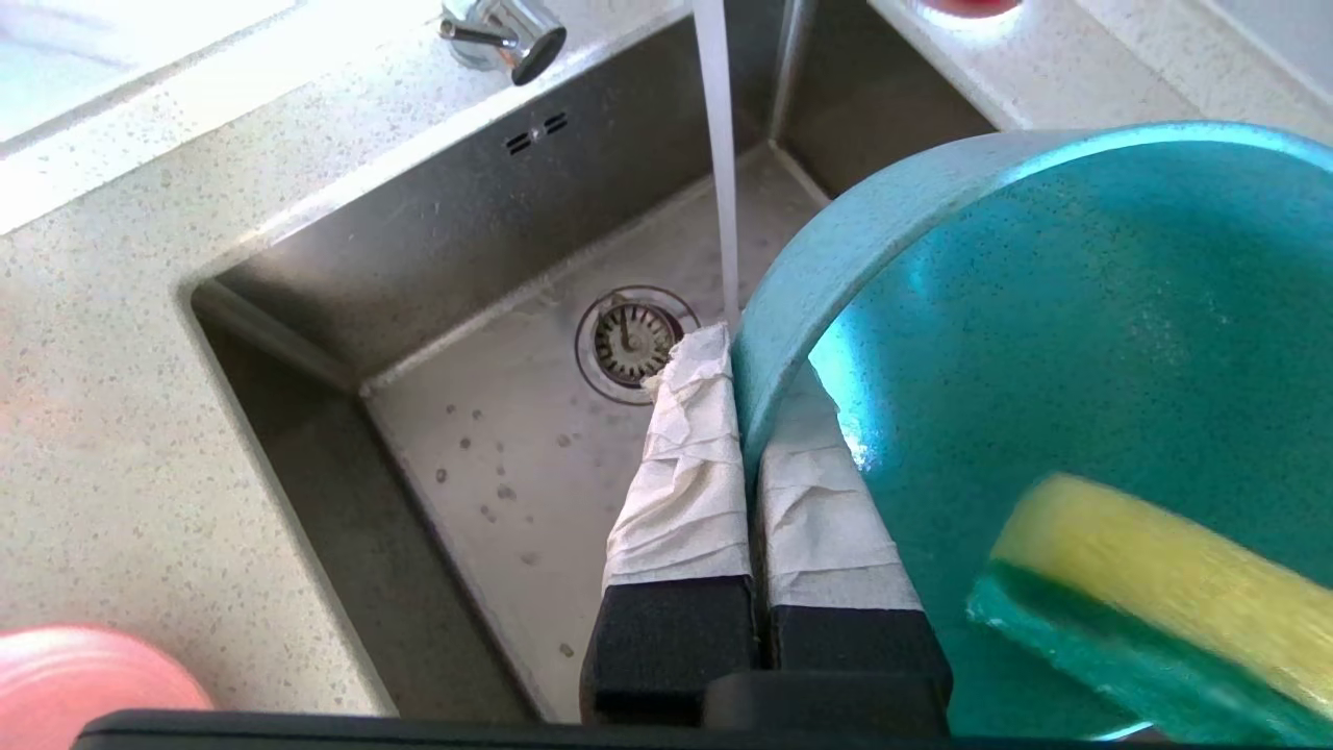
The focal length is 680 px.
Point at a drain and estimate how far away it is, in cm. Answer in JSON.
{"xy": [632, 342], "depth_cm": 61.6}
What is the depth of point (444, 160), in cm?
45.5
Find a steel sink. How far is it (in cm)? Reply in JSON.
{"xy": [521, 458], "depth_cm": 58.2}
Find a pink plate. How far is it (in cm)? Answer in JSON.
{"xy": [87, 673], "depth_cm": 32.2}
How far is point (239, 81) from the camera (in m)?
0.42
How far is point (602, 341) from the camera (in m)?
0.62
